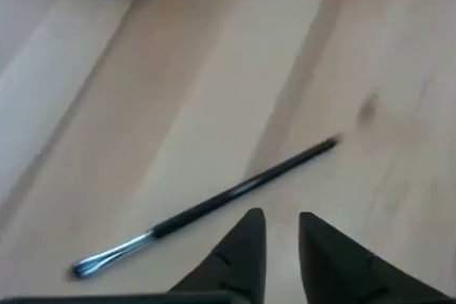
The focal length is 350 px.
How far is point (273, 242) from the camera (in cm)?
15.3
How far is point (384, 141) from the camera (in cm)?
17.9
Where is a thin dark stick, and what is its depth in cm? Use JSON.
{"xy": [86, 268], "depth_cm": 14.0}
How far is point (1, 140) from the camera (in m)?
0.155
